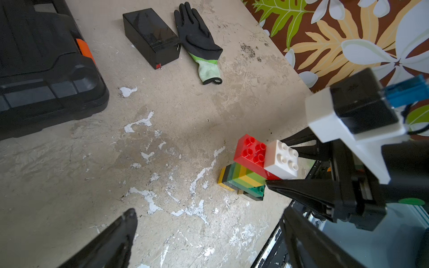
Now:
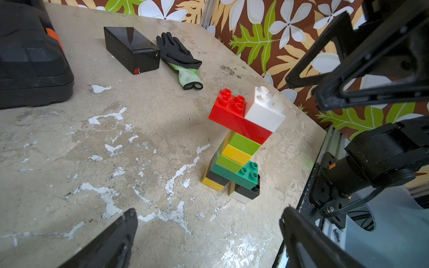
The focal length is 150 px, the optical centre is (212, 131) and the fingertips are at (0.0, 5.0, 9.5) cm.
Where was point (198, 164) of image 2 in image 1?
[215, 167]
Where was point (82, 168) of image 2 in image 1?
[128, 175]
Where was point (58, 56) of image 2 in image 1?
[97, 81]
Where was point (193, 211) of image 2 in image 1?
[210, 208]
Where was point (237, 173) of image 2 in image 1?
[248, 188]
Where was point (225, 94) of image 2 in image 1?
[249, 142]
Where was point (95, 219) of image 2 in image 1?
[143, 215]
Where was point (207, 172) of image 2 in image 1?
[222, 178]
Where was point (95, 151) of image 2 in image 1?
[134, 159]
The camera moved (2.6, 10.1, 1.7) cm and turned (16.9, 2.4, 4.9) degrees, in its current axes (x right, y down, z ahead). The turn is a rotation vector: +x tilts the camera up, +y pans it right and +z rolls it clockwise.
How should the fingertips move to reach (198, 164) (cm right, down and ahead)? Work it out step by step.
Same point in image 1: (215, 167)
Lens distortion: small
Corrected for the turn = (215, 167) rotated by (-16.9, -2.4, -4.9) degrees = (214, 219)
Disparity in y = 219 − 164 = 55 px
Pixels from centre = 219 − 131 = 88 px
Depth = (focal length × move down − pixels from centre × move ahead) ÷ disparity = (150 × 10.1 − 88 × 1.7) ÷ 55 = (1515 − 149.6) ÷ 55 = 1365.4 ÷ 55 = 24.8 cm
Right of the camera ≈ -2.3 cm
Down from the camera ≈ 5.1 cm
From the fingertips = (right, down, depth) − fingertips = (-2.3, 5.1, 24.8) − (0.0, 5.0, 9.5) = (-2.3, 0.1, 15.3) cm
Between the fingers? no
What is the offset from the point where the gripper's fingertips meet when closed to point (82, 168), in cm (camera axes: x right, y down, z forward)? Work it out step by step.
Same point in image 1: (128, 175)
Lens distortion: small
Corrected for the turn = (128, 175) rotated by (-16.9, -2.4, -4.9) degrees = (112, 241)
Disparity in y = 241 − 168 = 73 px
Pixels from centre = 241 − 131 = 110 px
Depth = (focal length × move down − pixels from centre × move ahead) ÷ disparity = (150 × 10.1 − 110 × 1.7) ÷ 73 = (1515 − 187) ÷ 73 = 1328 ÷ 73 = 18.2 cm
Right of the camera ≈ -15.8 cm
Down from the camera ≈ 4.2 cm
From the fingertips = (right, down, depth) − fingertips = (-15.8, 4.2, 18.2) − (0.0, 5.0, 9.5) = (-15.8, -0.8, 8.7) cm
Between the fingers? no
